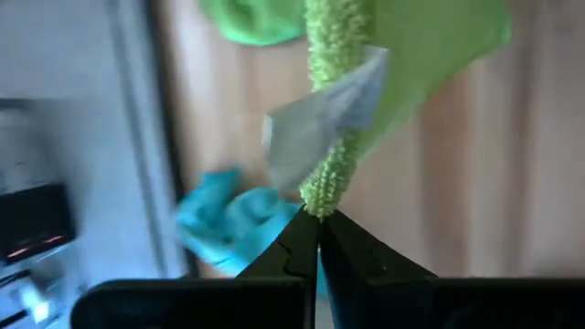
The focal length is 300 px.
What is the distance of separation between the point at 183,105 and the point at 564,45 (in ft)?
1.34

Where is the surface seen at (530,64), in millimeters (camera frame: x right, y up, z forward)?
(186, 82, 232)

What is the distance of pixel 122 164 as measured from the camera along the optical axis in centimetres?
51.1

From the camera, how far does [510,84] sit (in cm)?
24.0

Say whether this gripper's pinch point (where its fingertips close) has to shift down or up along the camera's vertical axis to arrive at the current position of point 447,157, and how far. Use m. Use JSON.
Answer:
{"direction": "up", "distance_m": 0.028}

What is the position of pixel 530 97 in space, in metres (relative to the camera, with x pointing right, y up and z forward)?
(0.190, 0.056, 0.235)

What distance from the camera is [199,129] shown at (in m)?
0.41

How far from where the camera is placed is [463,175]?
0.880 ft

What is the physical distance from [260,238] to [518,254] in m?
0.25

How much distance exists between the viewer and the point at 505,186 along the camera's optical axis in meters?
0.26

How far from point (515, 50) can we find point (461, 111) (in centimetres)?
5.9

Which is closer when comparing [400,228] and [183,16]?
[400,228]

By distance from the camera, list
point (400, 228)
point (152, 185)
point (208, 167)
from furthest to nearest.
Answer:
point (152, 185)
point (208, 167)
point (400, 228)

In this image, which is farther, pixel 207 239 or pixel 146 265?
pixel 146 265

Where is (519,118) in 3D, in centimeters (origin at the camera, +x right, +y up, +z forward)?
(18.5, 4.0, 24.2)

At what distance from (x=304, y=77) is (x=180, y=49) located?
0.621ft

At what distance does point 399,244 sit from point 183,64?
0.35 m

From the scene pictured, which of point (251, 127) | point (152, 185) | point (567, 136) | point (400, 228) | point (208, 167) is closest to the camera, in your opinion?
point (567, 136)

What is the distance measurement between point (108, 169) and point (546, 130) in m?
0.62

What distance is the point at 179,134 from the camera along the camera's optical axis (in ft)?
1.41

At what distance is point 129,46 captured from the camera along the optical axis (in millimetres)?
438

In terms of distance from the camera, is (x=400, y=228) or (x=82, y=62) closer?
(x=400, y=228)

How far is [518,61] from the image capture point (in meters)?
0.23

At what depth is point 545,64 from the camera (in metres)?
0.23

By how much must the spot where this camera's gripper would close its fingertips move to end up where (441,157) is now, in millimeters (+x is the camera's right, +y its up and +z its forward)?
(127, 28, 164)

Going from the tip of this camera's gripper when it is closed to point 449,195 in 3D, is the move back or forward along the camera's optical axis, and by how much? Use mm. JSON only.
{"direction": "forward", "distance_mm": 168}

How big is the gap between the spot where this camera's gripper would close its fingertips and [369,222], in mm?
225
